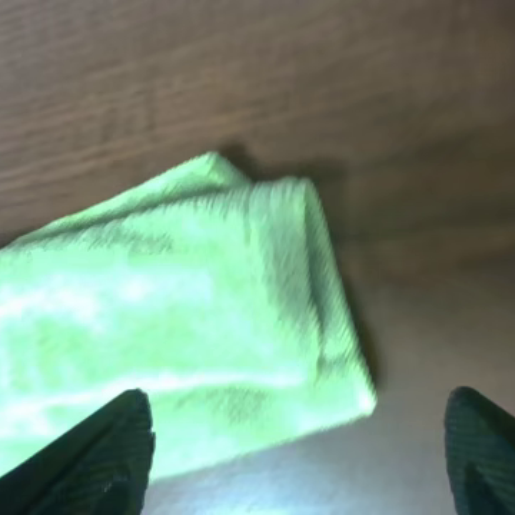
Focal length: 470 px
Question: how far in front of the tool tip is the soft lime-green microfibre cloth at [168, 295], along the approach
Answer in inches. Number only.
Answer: 3.1

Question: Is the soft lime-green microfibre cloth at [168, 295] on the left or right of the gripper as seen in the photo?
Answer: left

